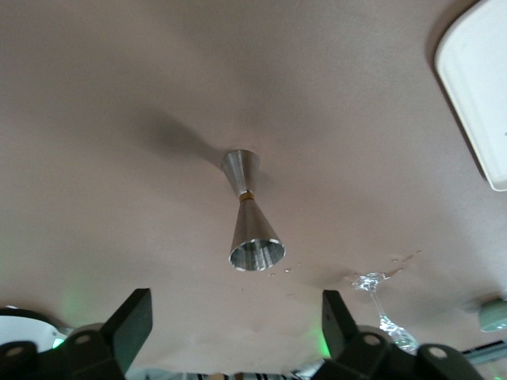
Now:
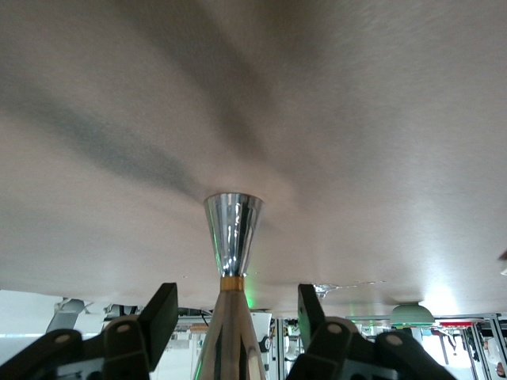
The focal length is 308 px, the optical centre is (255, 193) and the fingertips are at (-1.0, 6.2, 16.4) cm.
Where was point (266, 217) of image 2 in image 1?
[267, 172]
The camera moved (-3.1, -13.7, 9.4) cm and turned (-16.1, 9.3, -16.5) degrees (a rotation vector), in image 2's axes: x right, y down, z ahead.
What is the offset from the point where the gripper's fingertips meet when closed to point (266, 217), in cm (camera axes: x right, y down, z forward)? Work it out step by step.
Match in image 1: (267, 172)
Lens distortion: small
With the camera's turn undone = (267, 172) rotated by (16.1, -9.3, 16.5) degrees = (235, 79)
Disparity in y = 79 − 217 = -138 px
Pixels from centre = 79 − 193 = -114 px
Depth = (focal length × move down − pixels from centre × move ahead) / disparity = (308 × (-13.7) − (-114) × 9.4) / (-138) = (-4219.6 − (-1071.6)) / (-138) = -3148 / (-138) = 22.8 cm
Right of the camera = (x − centre x) × depth / focal length = (266 − 255) × 22.8 / 308 = 0.8 cm
Down from the camera = (y − centre y) × depth / focal length = (217 − 193) × 22.8 / 308 = 1.8 cm
From the fingertips = (right, down, depth) − fingertips = (0.8, 1.8, 22.8) − (-1.0, 6.2, 16.4) = (1.8, -4.4, 6.4) cm
Between the fingers? no
